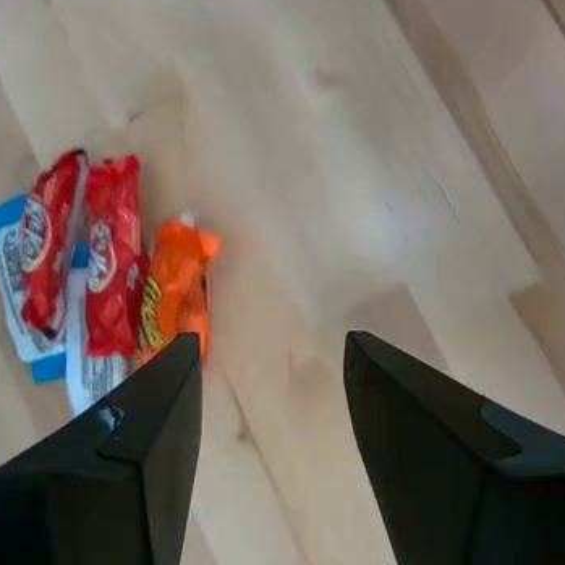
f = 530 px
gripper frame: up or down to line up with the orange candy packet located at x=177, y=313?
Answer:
down
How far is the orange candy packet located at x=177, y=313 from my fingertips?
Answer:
approx 11.8 centimetres
